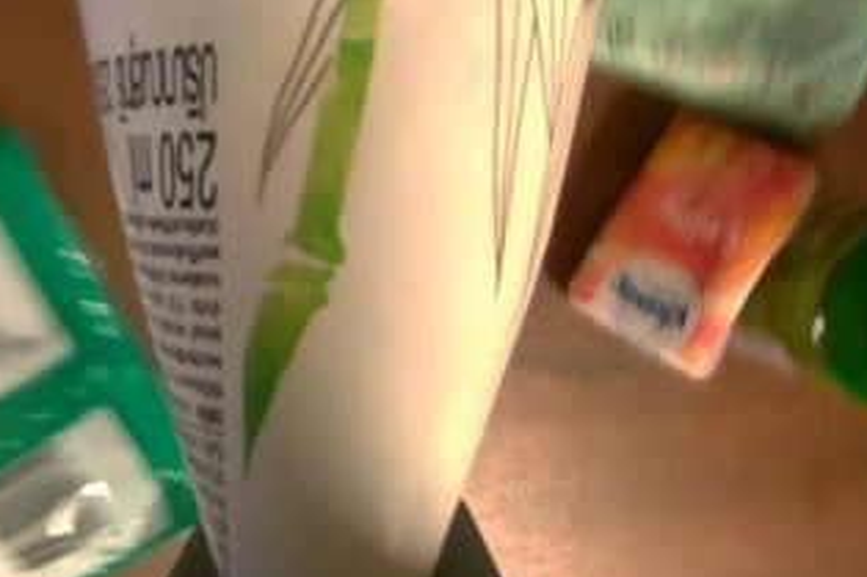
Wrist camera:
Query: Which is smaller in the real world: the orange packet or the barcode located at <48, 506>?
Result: The barcode.
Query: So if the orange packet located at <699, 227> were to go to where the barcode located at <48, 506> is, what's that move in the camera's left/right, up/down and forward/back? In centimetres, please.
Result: Left by 20.6 cm, then down by 8.5 cm, then back by 2.0 cm.
